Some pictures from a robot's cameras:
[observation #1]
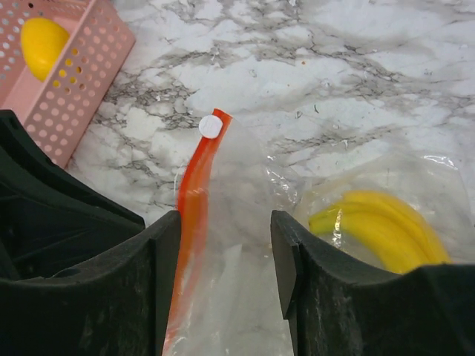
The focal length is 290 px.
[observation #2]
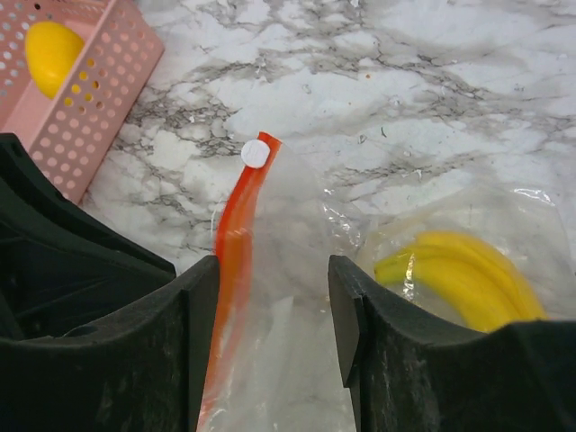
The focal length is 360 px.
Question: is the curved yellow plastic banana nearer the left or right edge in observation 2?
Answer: right

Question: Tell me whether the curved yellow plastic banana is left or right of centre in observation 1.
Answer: right

